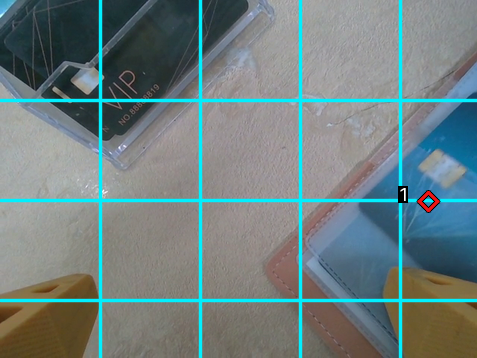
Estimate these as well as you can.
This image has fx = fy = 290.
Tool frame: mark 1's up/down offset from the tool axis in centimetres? The vertical component of mark 1's offset from the gripper axis, in the wrist image, is 2.4 centimetres up.
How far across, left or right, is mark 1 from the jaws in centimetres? The TCP must translate sideways to align with mark 1, by 6.2 centimetres to the right.
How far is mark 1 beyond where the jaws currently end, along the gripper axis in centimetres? Only counting the approach direction, mark 1 is forward of the fingertip plane by 1.2 centimetres.
